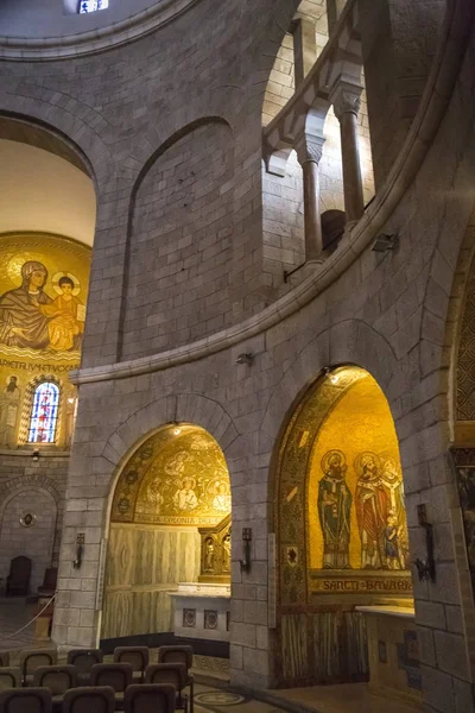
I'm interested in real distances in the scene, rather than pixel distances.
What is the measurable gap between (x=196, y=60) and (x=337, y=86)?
5490mm

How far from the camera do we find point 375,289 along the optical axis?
6.12m

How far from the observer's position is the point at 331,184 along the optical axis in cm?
1062

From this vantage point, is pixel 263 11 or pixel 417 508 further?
pixel 263 11

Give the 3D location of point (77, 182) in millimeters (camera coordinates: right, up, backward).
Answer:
(-4679, 5097, -16859)

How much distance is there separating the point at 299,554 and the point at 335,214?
589 cm

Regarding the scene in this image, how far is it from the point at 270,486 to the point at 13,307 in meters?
15.7

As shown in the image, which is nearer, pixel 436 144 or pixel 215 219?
pixel 436 144

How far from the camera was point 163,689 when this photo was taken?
15.5 feet

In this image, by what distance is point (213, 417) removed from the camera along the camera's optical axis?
9258 millimetres

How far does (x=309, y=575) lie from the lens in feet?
25.2

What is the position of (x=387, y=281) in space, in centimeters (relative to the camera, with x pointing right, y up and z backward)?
(153, 77, -587)

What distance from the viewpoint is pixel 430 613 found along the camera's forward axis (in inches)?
189

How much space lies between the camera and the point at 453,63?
4473 millimetres

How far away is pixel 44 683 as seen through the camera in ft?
17.9

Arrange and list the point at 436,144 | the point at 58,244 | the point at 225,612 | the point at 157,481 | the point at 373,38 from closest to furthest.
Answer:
the point at 436,144 < the point at 373,38 < the point at 225,612 < the point at 157,481 < the point at 58,244

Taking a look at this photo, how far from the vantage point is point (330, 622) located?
7.64 m

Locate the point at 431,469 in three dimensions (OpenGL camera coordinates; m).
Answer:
(1.64, -0.96, -4.88)

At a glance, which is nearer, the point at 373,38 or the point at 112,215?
the point at 373,38

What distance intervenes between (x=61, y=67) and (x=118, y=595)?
12590 millimetres

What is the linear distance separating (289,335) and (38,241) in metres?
15.7

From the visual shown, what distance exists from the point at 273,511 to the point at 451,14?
5.92 meters

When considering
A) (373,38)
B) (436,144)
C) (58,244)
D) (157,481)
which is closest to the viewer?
(436,144)
